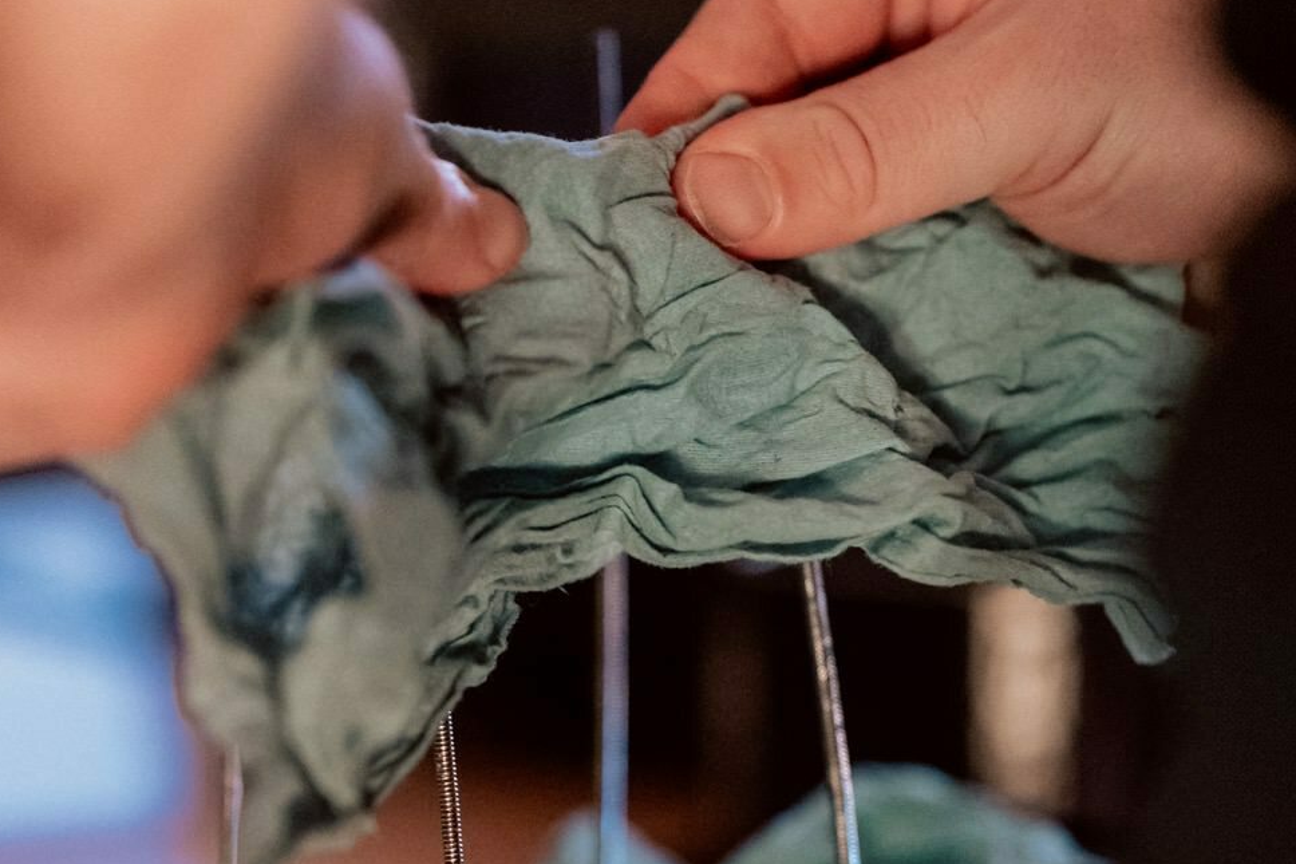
### In this image, which is closer: the crumpled green cloth at (625, 446) or the thin metal rod at (615, 673)?
The crumpled green cloth

### Tell me: point (1206, 634) or the metal standoff at (844, 832), which is nearer the camera?
Point (1206, 634)

### Please verify whether the lens is less than 300 millimetres from point (974, 441).
No

### How far is point (1177, 279) from where the picture was taken in mm?
About 561 millimetres

### What is the direct line distance between the crumpled green cloth at (625, 446) and the thin metal rod at (615, 673) in mm?
About 184 millimetres

### Estimate depth: point (775, 488). Use mm.
About 530 millimetres

### Distance between the metal standoff at (844, 832) and point (775, 488) please
Use mm.
About 92 millimetres

